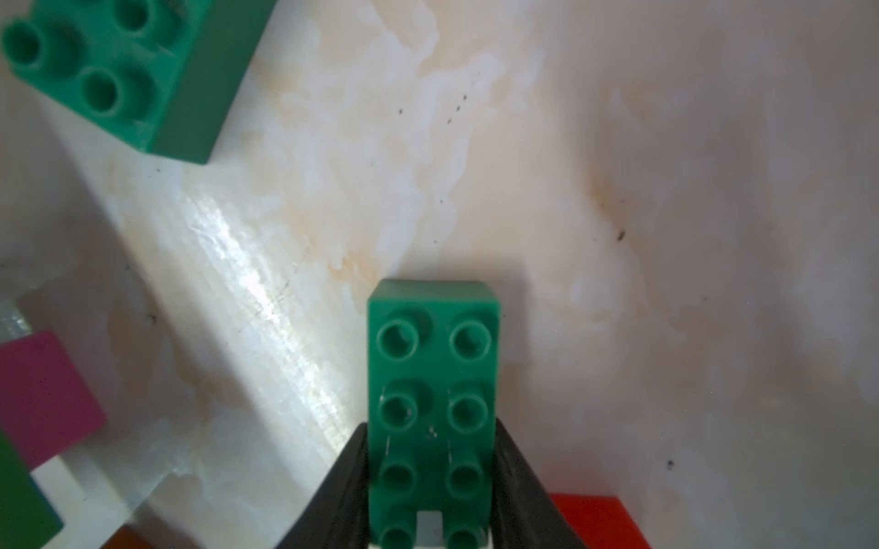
Query: How do I get my jaws over to the green brick located at x=435, y=323? Need all three directions.
Result: right by 0.0 inches; up by 1.7 inches; back by 0.0 inches
